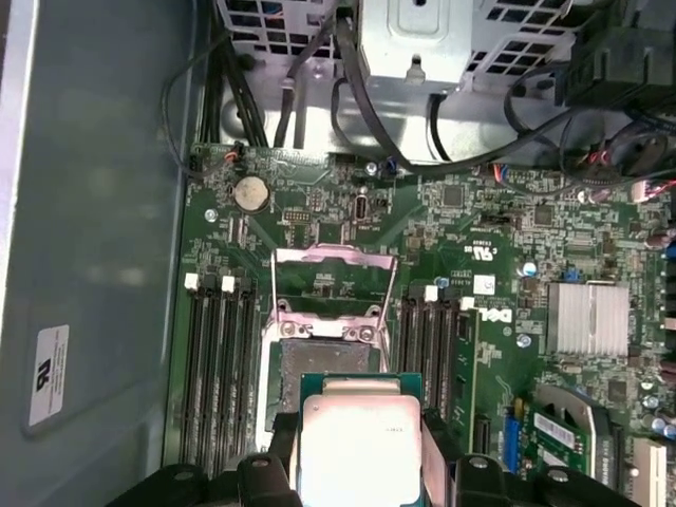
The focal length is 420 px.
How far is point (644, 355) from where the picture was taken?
259mm

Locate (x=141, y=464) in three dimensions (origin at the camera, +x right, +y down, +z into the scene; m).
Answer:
(-0.105, 0.111, 0.223)

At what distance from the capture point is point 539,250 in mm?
260

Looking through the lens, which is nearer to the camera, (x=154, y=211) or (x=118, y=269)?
(x=118, y=269)

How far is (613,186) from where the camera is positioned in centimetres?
26.0

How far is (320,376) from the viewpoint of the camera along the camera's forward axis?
0.154m

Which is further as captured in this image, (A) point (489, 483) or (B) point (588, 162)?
(B) point (588, 162)

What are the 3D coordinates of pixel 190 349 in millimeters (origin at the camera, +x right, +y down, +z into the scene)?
(-84, 53, 243)

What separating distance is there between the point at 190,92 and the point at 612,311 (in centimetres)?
28.6

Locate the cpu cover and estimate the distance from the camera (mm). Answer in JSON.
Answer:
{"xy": [337, 256], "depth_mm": 246}

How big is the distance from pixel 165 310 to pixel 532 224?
227 mm

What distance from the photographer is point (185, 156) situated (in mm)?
249

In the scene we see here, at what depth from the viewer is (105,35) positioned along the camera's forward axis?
0.155 metres

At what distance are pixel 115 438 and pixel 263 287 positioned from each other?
106 millimetres

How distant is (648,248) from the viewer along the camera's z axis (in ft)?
0.863

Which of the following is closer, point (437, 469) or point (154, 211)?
point (437, 469)

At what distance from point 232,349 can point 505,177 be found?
0.644 ft

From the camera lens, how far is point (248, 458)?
4.20 inches
